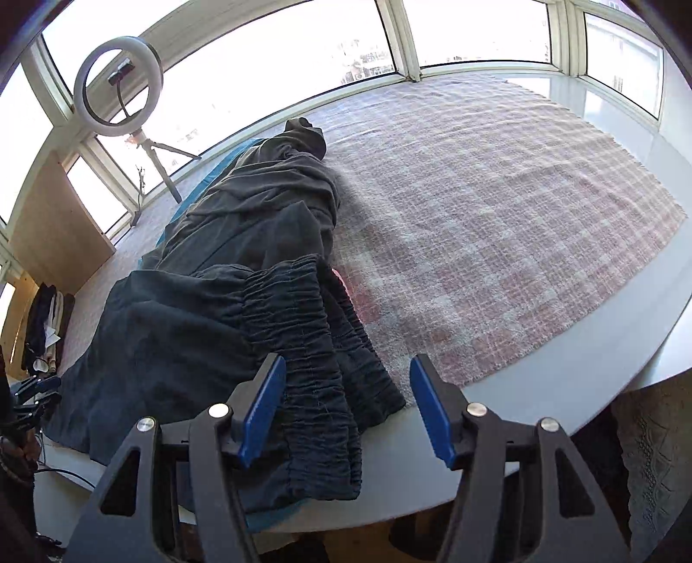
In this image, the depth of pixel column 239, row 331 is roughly 15.6 centimetres.
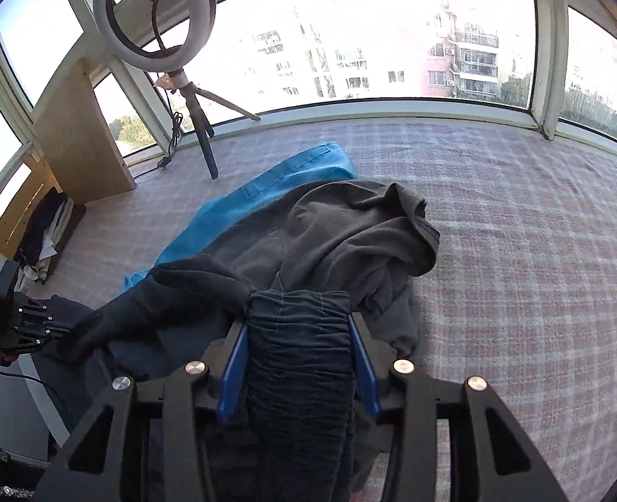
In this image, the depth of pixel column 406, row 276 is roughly 20.3 centimetres.
